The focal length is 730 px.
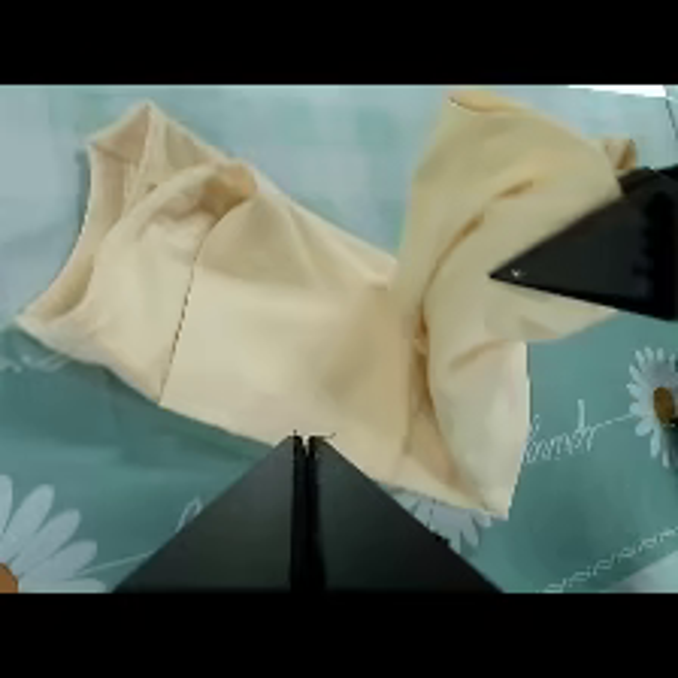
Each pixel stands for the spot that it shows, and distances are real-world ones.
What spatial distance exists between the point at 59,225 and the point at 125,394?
0.103 metres

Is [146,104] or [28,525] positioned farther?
[146,104]

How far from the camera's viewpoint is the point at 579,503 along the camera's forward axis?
0.612 meters

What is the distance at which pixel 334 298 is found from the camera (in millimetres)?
481

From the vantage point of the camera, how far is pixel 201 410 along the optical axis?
42.7cm

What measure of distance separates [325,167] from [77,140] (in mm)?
181

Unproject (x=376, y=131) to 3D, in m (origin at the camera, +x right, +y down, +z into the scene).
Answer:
(0.047, -0.171, 0.566)

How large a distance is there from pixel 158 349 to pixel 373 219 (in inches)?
8.16

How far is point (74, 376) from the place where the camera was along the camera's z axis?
0.394 metres

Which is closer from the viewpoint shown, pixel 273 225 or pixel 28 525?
pixel 28 525

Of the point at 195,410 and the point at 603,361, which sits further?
the point at 603,361

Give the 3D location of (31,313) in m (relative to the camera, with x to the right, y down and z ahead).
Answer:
(-0.152, -0.020, 0.389)

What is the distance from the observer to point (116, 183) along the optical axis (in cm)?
43.4

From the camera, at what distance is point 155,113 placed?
455 millimetres

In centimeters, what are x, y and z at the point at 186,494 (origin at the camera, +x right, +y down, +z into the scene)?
(-7.4, 8.2, 41.4)

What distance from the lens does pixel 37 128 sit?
0.411m

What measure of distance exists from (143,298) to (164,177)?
8.2 centimetres

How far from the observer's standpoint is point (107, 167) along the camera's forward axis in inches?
17.02

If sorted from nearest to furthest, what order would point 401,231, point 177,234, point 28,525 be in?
point 28,525 < point 177,234 < point 401,231

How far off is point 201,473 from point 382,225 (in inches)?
9.51

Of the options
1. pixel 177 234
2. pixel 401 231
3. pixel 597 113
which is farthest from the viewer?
pixel 597 113

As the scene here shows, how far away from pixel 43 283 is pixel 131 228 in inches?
2.54

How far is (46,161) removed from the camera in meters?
0.412
